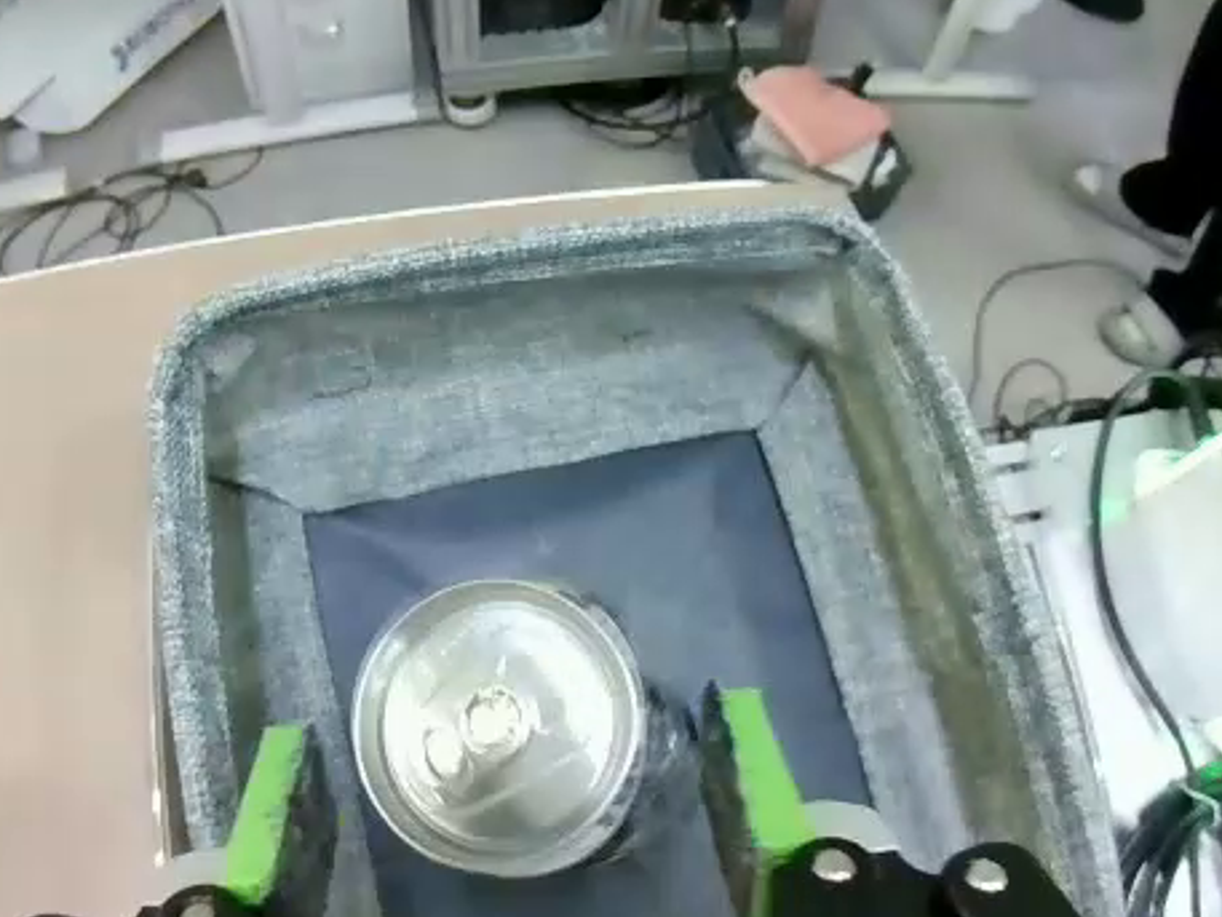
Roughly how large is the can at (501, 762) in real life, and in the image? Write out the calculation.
Real size ~ 5.4 cm
Endpoints: (501, 581), (501, 875)
Size in the image = 875 - 581 = 294 px
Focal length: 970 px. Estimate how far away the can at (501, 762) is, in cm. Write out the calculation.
Depth = focal length * real size / size in the image = 970 * 5.4 / 294 = 17.8 cm
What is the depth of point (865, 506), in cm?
31.0
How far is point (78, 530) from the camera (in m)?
0.327
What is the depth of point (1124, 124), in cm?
146.6
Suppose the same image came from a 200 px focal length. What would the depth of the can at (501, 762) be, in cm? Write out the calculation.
Depth = focal length * real size / size in the image = 200 * 5.4 / 294 = 3.7 cm
